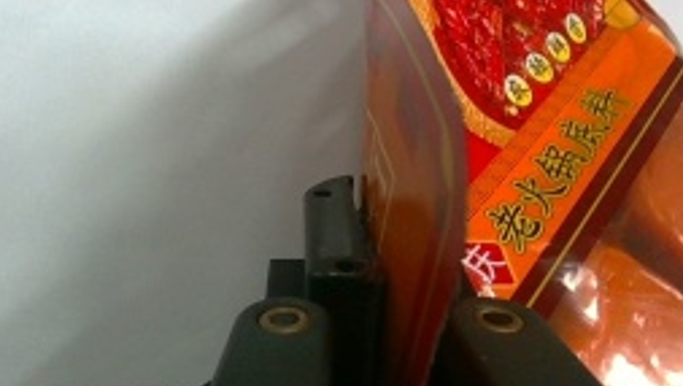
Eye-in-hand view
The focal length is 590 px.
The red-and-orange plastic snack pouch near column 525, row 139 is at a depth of 5.0 inches.
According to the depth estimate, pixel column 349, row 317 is 3.1 inches from the camera.
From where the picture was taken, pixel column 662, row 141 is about 5.2 inches away.
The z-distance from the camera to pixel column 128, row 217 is 4.3 inches.
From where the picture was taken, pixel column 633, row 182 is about 4.8 inches away.
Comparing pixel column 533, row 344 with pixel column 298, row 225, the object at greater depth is pixel column 298, row 225.
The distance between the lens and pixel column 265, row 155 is 5.0 inches.
